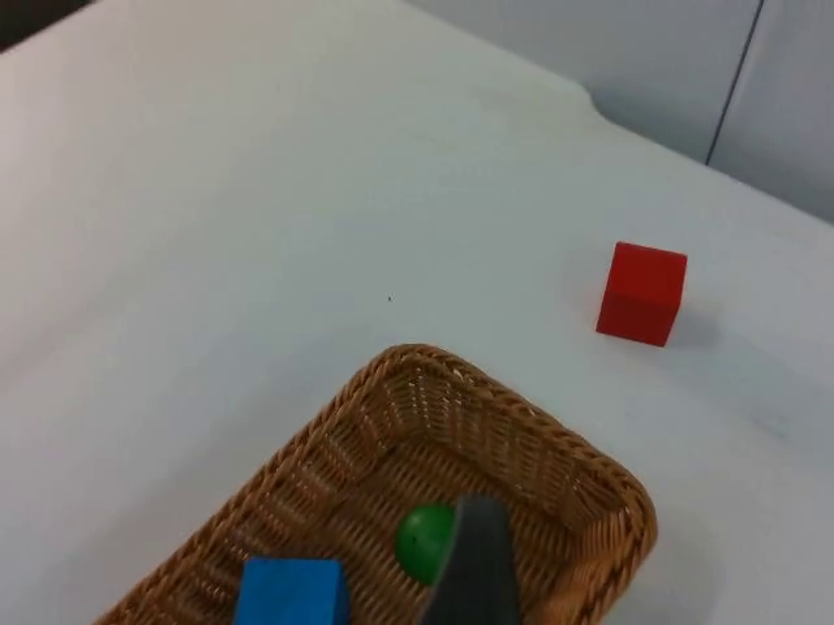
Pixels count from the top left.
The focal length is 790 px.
In a copy of this image mirrored top-to-bottom, is the red cube at x=644, y=289 to the left or right of the green ball? Answer: Right.
Going from the bottom of the image toward the top, which do you get to later: the red cube at x=644, y=289 or the blue cube at x=282, y=591? Answer: The red cube.
A tight bounding box around the red cube at x=644, y=289 must grow to also include the green ball. Which side edge has to be pushed outward, the left or right one? Answer: Left.
